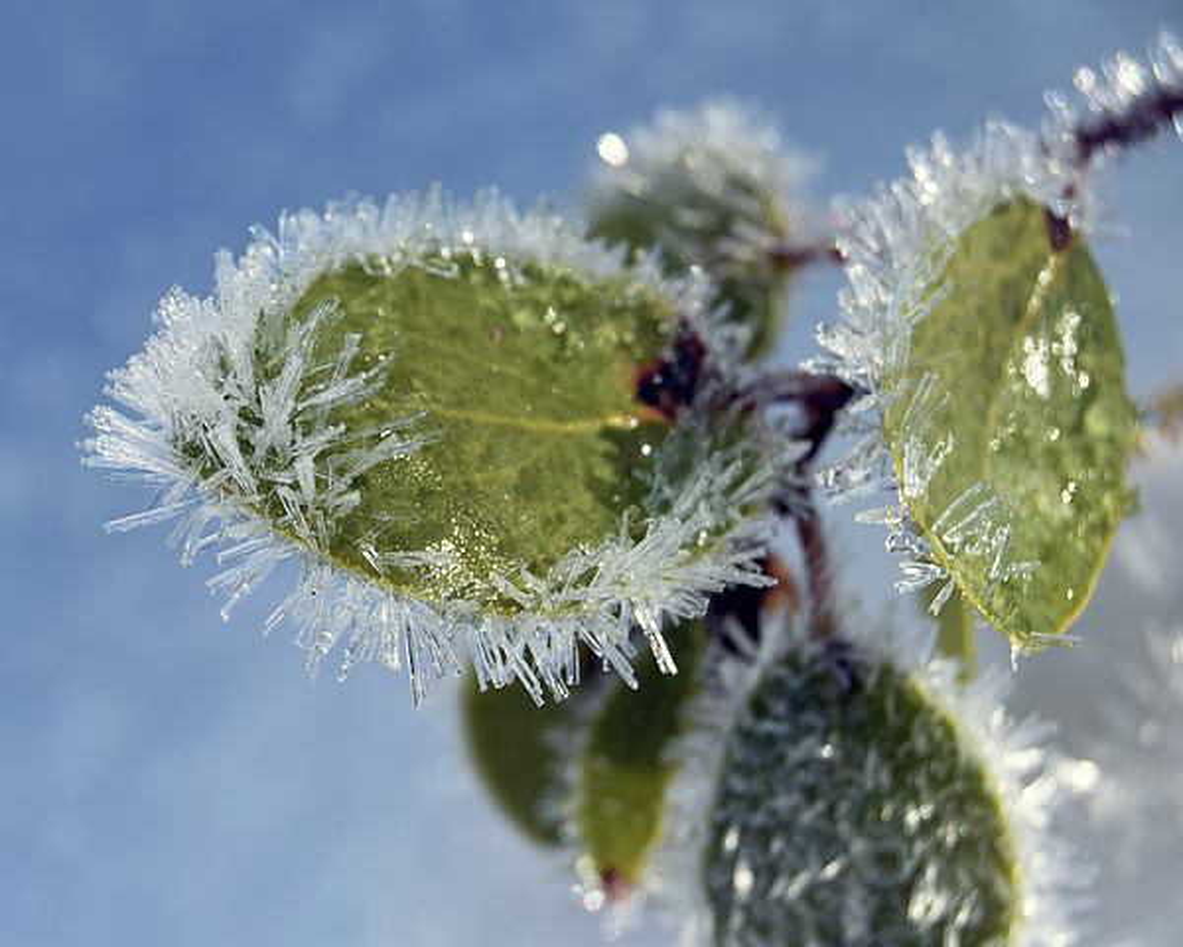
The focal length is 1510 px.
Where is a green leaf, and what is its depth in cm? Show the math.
Location: (1018, 423)
Edge pixels: (1014, 202), (1026, 648)
Span in pixels = √((1026 - 1014)² + (648 - 202)²) = 446 px
Real span ≈ 2.5 cm
Depth = focal length × real span / span in pixels = 1510 × 2.5 / 446 = 8.5 cm
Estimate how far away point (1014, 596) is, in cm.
8.0
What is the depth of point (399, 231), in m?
0.087
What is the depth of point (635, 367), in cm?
9.2
